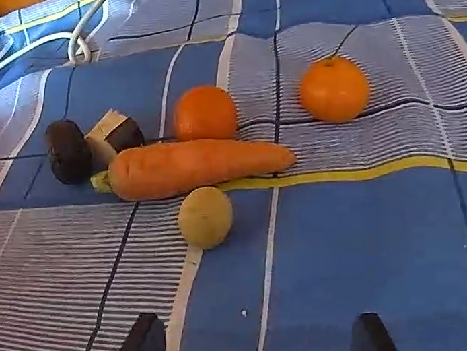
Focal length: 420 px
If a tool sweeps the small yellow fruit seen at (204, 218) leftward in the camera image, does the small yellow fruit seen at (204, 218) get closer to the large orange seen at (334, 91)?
no
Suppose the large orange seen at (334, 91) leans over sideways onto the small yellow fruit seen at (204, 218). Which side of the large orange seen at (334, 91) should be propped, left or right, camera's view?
left
